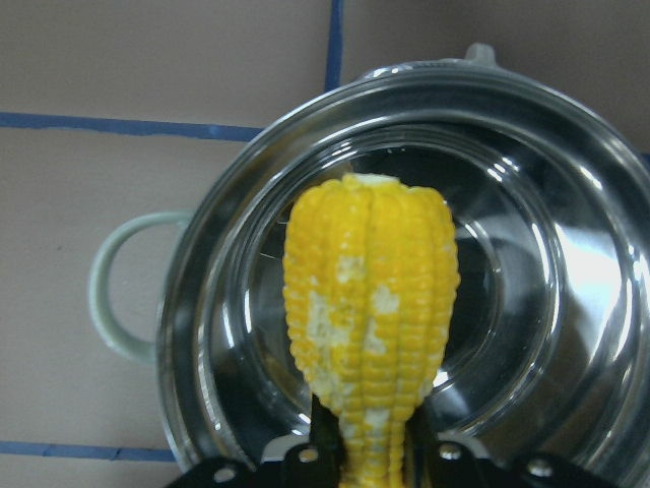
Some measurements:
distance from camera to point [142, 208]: 33.3 centimetres.
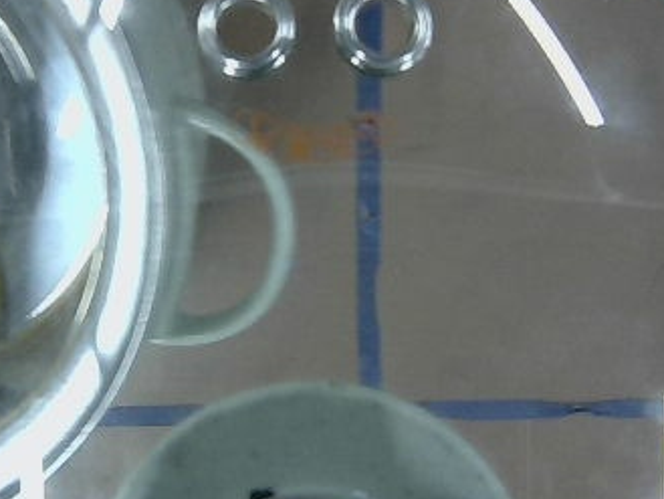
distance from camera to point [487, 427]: 44.3 centimetres.
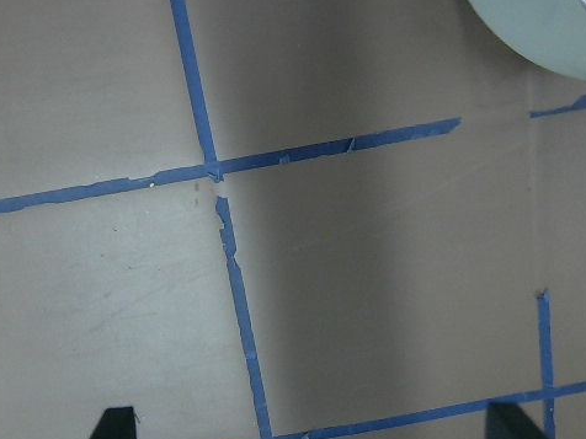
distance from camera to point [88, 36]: 38.9 centimetres.
